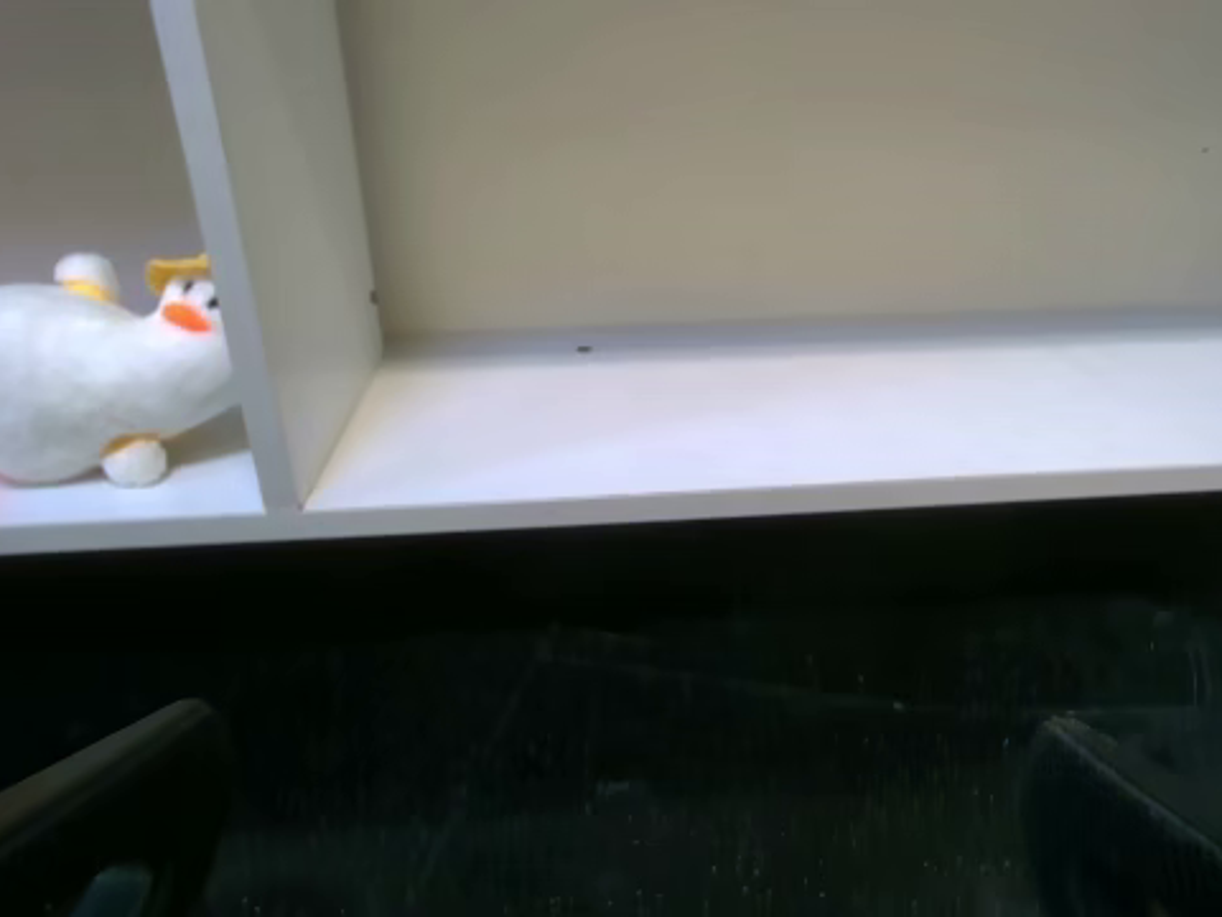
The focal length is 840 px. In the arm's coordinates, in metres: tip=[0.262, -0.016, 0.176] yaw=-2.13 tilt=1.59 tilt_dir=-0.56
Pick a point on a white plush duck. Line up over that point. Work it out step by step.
White plush duck: at (77, 380)
Spot straight below the gripper: below the image
Error right in the image ≈ -0.206 m
Error up in the image ≈ 0.204 m
Image right, in the arm's axes = (cos(yaw), sin(yaw)) = (cos(-2.13), sin(-2.13)) = (-0.531, -0.848)
Image up, in the arm's axes = (-sin(yaw), cos(yaw)) = (0.848, -0.531)
Move = error right × image right + error up × image up = -0.206 × (-0.531, -0.848) + 0.204 × (0.848, -0.531) = (0.282, 0.066) m
Goal = tip + move = (0.262, -0.016) + (0.282, 0.066) = (0.544, 0.050) m
Distance to move = √(0.282² + 0.066²) = 0.290 m
Already lined up (within 0.02 m)? 0.290 ≥ 0.02, so no
